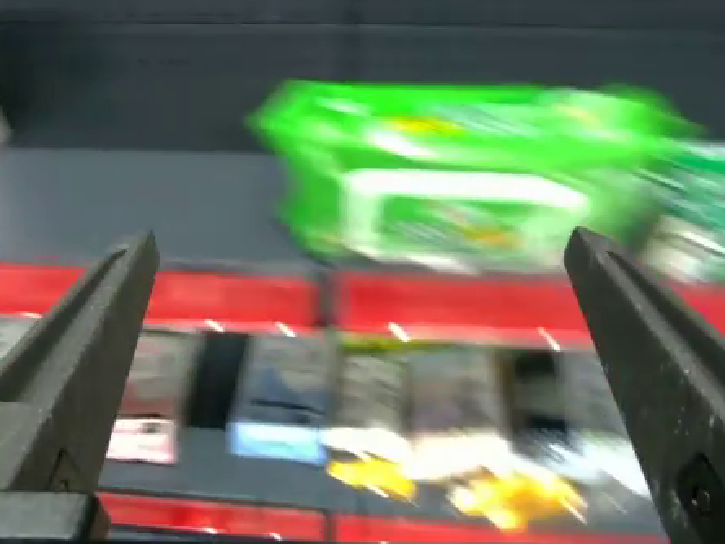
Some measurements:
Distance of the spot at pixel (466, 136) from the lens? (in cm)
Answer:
~27.8 cm.
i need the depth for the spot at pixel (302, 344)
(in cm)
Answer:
~75.4 cm.
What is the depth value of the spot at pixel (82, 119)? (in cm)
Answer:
~48.7 cm.
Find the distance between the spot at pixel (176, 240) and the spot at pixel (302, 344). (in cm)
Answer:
~40.8 cm.
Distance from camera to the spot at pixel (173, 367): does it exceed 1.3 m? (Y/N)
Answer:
N.
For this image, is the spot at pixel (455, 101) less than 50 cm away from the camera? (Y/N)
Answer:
Y.
